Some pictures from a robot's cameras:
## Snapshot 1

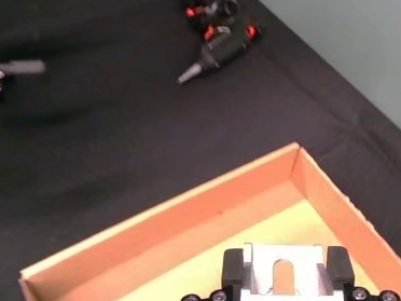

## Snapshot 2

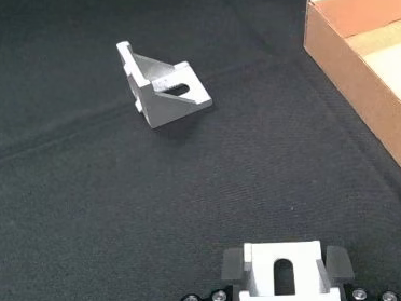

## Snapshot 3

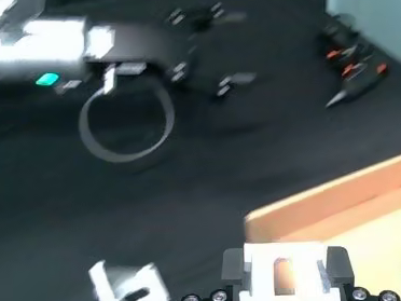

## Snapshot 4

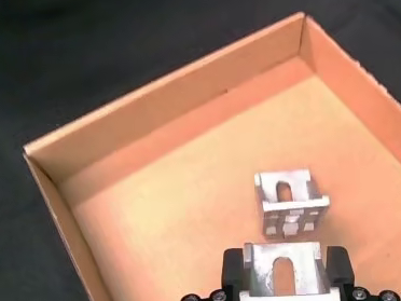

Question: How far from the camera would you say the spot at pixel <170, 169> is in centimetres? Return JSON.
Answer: {"result_cm": 28.4}

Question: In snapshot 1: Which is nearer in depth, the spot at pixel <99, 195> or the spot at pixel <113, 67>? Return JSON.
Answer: {"result": "spot at pixel <99, 195>"}

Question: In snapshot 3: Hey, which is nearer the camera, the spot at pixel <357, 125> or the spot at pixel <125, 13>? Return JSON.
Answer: {"result": "spot at pixel <357, 125>"}

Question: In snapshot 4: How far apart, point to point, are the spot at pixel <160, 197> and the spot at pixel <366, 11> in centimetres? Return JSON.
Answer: {"result_cm": 23.0}

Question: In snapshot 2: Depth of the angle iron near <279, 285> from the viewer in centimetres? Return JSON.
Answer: {"result_cm": 15.3}

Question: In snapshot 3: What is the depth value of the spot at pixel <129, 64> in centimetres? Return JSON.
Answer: {"result_cm": 38.3}

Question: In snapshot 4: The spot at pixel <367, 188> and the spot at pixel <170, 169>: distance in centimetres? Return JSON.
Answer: {"result_cm": 12.9}

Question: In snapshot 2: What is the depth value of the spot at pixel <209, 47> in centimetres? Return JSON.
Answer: {"result_cm": 28.9}

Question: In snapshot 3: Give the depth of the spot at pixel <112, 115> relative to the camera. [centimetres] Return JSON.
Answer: {"result_cm": 50.6}

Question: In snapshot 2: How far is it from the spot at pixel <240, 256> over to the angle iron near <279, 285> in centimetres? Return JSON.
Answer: {"result_cm": 1.7}

